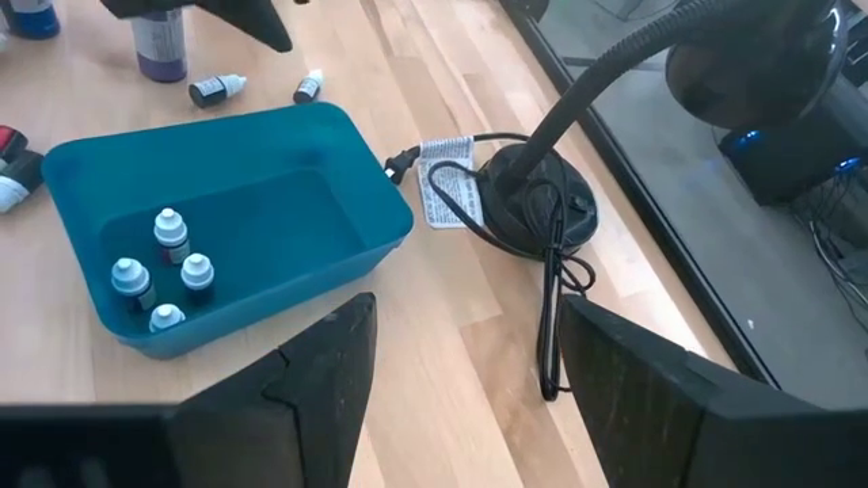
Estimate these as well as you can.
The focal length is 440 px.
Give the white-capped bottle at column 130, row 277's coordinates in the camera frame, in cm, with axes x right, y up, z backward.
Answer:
(-17.4, -1.9, -25.1)
